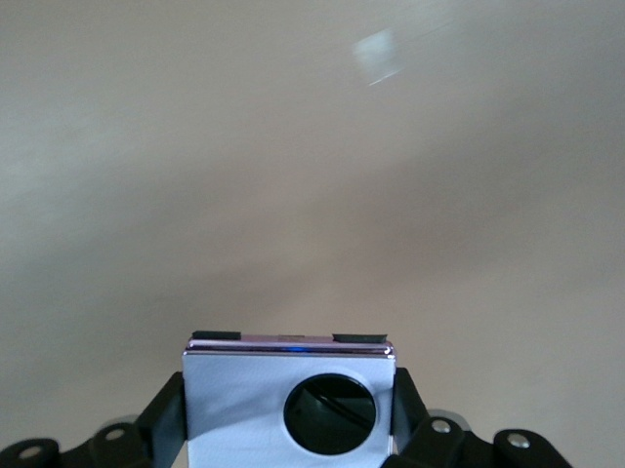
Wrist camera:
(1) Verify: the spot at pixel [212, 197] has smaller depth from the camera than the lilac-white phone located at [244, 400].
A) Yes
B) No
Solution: B) No
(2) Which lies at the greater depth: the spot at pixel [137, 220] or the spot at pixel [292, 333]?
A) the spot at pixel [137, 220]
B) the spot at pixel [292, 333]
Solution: B) the spot at pixel [292, 333]
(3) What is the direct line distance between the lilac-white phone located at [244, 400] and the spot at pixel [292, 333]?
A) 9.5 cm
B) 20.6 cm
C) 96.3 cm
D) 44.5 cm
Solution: B) 20.6 cm
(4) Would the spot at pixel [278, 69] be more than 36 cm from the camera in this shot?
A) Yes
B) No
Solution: B) No
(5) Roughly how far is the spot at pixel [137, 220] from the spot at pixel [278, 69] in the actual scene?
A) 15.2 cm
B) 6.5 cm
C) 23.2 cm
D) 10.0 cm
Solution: A) 15.2 cm
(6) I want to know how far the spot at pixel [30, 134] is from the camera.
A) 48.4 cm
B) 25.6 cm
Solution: B) 25.6 cm
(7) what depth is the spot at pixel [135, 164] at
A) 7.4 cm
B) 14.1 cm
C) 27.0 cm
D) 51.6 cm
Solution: C) 27.0 cm
